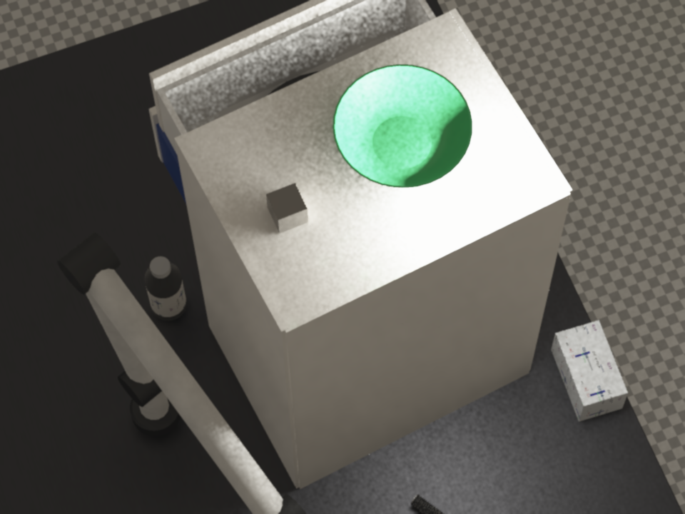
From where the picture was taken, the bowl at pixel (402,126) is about two hundred thirty-nine centimetres away.
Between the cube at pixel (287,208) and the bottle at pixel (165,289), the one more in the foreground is the cube.
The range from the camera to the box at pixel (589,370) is two hundred eighty-five centimetres.
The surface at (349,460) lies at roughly two hundred eighty-five centimetres from the camera.
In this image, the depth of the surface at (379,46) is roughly two hundred forty-four centimetres.
